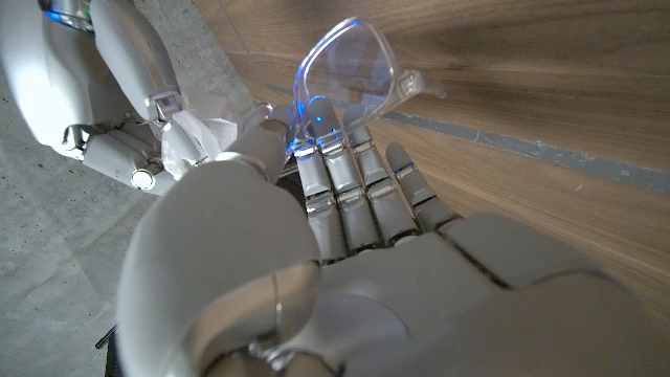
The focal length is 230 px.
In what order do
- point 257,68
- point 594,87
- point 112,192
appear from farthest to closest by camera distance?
point 112,192 → point 257,68 → point 594,87

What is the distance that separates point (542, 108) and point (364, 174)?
19.0cm

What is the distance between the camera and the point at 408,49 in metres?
0.261

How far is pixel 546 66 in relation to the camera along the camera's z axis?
0.181 metres

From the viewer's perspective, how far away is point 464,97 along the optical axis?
0.819 feet

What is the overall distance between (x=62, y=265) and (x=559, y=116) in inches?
46.77

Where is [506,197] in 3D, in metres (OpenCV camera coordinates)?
(0.224, 0.003, 0.295)

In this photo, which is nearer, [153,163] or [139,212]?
[153,163]

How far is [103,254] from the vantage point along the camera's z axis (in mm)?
780

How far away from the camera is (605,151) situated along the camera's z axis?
0.189m

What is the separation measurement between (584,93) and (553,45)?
0.042 meters

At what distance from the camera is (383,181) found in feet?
0.405

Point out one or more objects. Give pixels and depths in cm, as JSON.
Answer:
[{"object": "tissue", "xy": [199, 136], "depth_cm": 15.8}]

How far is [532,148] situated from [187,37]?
89.2cm

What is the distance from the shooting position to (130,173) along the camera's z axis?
0.173 m

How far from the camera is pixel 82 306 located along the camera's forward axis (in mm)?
800

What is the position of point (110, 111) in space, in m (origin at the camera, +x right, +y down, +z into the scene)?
(-0.165, -0.057, 0.175)

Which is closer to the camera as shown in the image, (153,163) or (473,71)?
(153,163)
